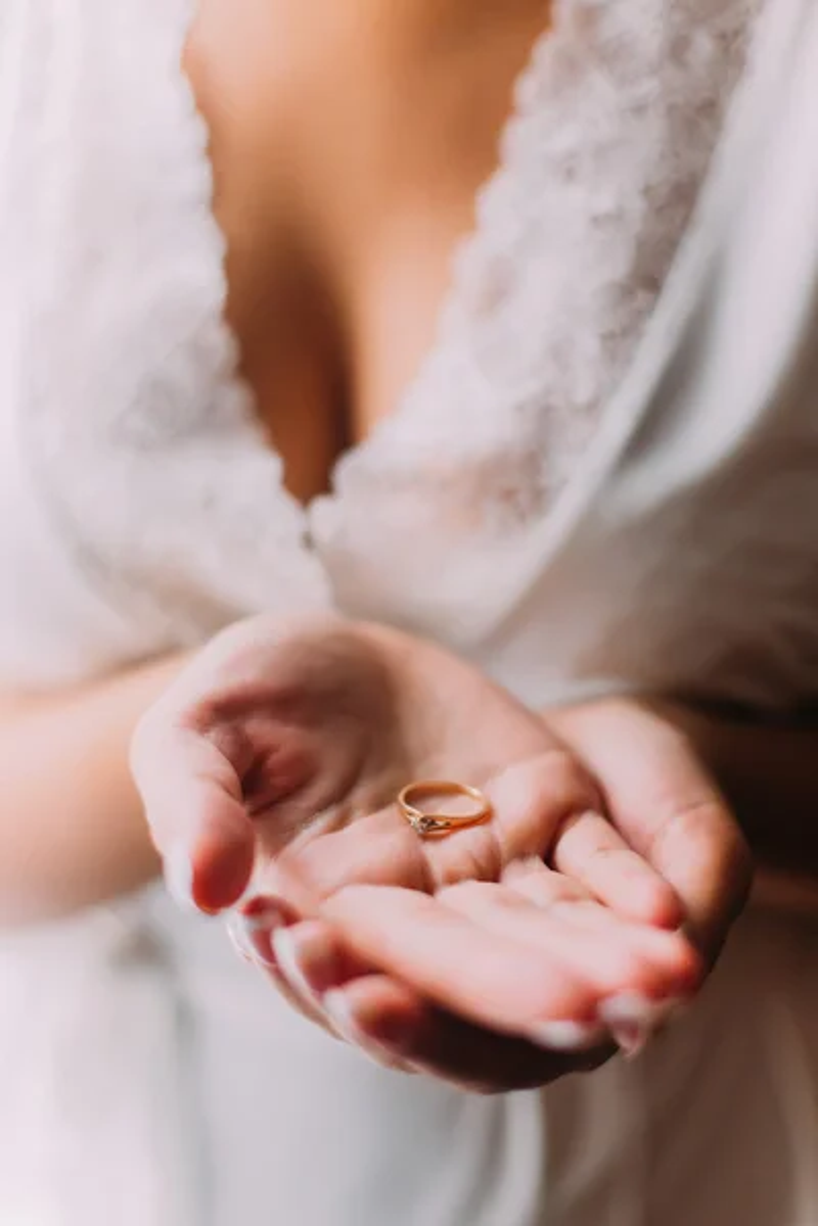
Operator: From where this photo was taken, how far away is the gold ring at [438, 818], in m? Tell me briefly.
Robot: The distance between the lens and the gold ring at [438, 818] is 0.385 metres.
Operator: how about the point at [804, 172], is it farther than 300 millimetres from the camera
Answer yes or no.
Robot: Yes.
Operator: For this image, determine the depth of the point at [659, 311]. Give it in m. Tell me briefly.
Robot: The depth of the point at [659, 311] is 0.424 metres.
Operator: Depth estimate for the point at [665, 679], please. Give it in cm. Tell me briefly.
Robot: The point at [665, 679] has a depth from the camera of 45.8 centimetres.
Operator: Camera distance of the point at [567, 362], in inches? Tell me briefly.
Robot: The depth of the point at [567, 362] is 17.0 inches.
